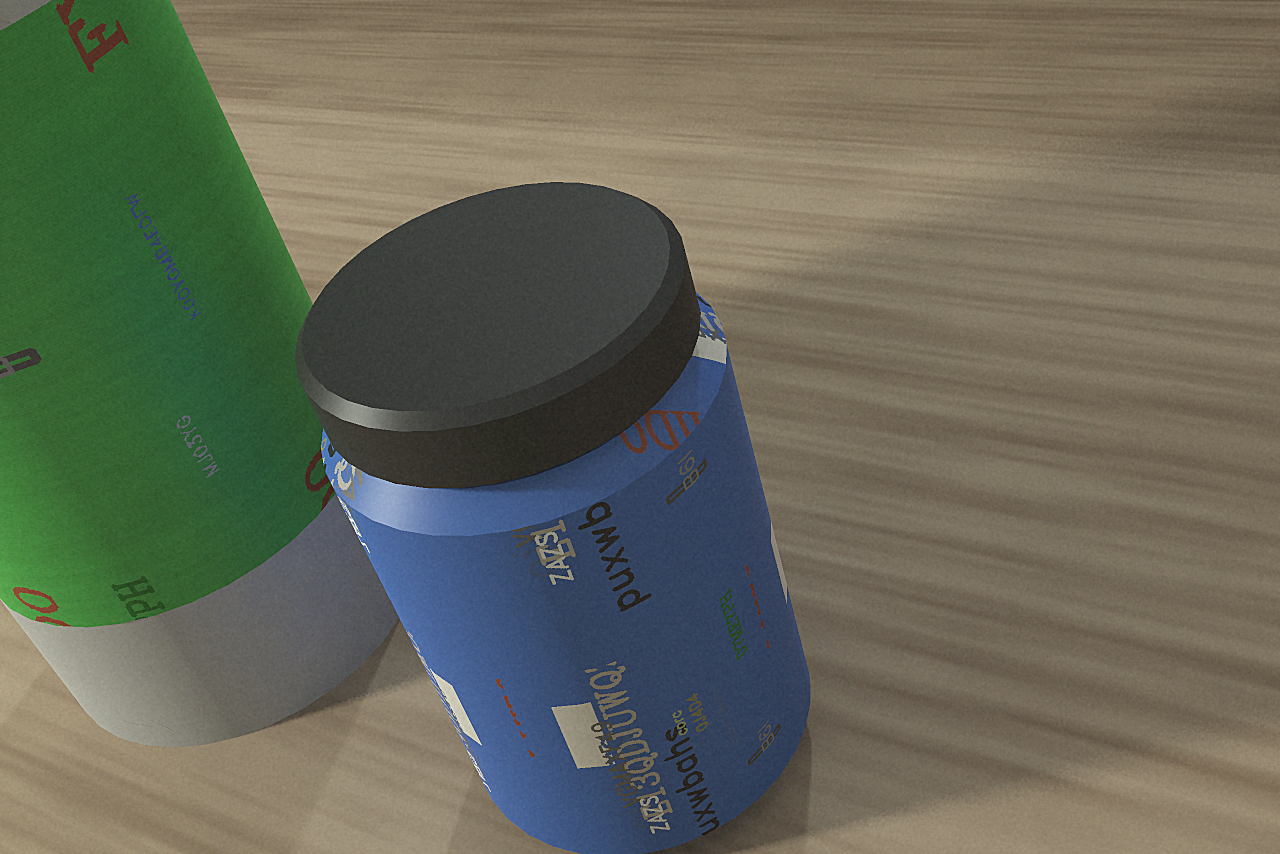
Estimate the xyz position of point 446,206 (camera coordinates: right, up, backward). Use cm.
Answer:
(-3.3, 3.7, -24.3)

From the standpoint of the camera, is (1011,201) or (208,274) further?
(1011,201)

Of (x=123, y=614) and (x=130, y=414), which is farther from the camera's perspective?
(x=123, y=614)

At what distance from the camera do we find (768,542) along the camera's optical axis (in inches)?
9.71

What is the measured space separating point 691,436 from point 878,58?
0.302 meters

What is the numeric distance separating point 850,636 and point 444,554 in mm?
111

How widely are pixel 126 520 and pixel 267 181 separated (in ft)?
0.889

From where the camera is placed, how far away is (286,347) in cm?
28.7

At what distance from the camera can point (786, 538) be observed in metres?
0.318

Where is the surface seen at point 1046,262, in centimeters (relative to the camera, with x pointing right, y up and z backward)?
(10.6, 4.3, -37.2)

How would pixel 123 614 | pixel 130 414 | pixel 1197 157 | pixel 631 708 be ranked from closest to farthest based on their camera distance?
pixel 631 708 → pixel 130 414 → pixel 123 614 → pixel 1197 157

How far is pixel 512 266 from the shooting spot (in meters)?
0.223

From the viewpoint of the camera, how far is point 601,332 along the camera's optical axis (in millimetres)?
203

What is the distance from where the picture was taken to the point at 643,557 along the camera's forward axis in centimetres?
21.6

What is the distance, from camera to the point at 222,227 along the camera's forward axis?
267mm

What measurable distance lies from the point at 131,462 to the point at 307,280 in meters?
0.198

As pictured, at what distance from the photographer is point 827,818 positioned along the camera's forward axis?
0.262 m
